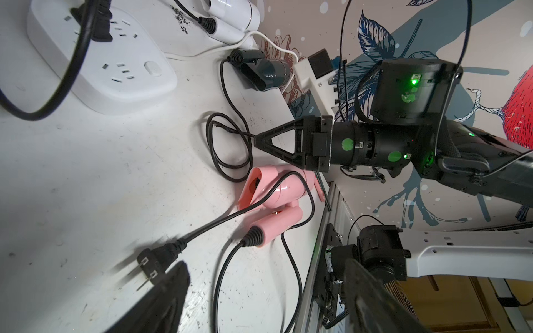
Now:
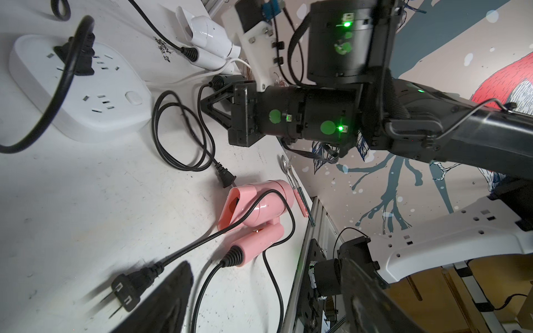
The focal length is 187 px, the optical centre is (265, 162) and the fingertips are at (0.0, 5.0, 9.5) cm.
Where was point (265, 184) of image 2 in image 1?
[286, 166]
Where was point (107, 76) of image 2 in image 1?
[126, 43]
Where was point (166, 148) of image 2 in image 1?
[186, 124]
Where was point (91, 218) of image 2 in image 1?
[115, 192]
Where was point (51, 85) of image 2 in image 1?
[69, 49]
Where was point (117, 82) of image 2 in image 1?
[136, 50]
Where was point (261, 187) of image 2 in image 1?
[282, 168]
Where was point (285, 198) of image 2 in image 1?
[306, 181]
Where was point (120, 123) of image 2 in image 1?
[141, 94]
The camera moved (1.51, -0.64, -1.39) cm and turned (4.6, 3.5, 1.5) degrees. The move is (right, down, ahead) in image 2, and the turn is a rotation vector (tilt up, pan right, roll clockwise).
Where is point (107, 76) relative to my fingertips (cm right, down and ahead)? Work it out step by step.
Same point in image 1: (126, 43)
Lens distortion: small, but non-square pixels can throw off triangulation
Depth ≈ 20.4 cm
Right of the camera ≈ -17.2 cm
Down from the camera ≈ -8.9 cm
Offset = (right, down, depth) - fingertips = (-17.2, -8.9, 20.4) - (0.0, 5.0, 9.5) = (-17.2, -13.9, 10.9) cm
Is that point where the fingertips would close? no
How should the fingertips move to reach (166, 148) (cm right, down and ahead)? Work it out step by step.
Same point in image 1: (186, 124)
Lens distortion: small
Corrected for the turn = (186, 124) rotated by (-4.6, -3.5, -1.5) degrees = (172, 141)
Shift in y = 141 - 148 = -7 px, too small to triangulate
Depth ≈ 26.3 cm
Right of the camera = (x - centre x) · depth / focal length = (166 - 265) · 26.3 / 187 = -13.9 cm
Down from the camera = (y - centre y) · depth / focal length = (148 - 162) · 26.3 / 187 = -2.0 cm
Offset = (right, down, depth) - fingertips = (-13.9, -2.0, 26.3) - (0.0, 5.0, 9.5) = (-13.9, -7.0, 16.8) cm
Is that point where the fingertips would close? no
